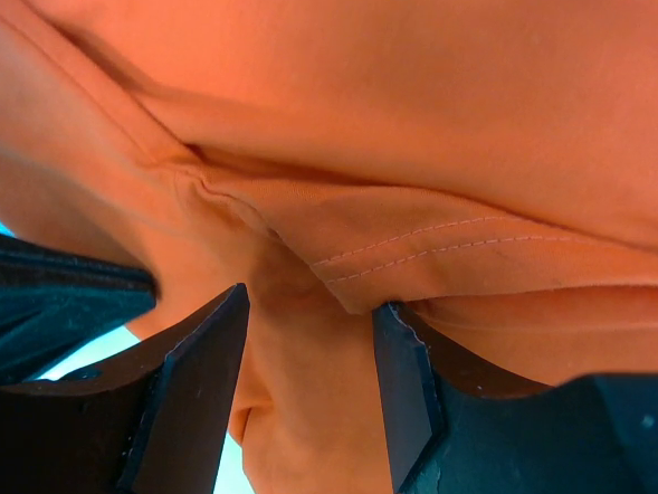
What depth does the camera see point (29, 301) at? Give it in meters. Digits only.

0.145

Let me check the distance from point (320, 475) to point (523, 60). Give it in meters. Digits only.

0.154

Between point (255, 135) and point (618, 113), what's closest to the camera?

point (618, 113)

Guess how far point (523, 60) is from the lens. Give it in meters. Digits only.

0.113

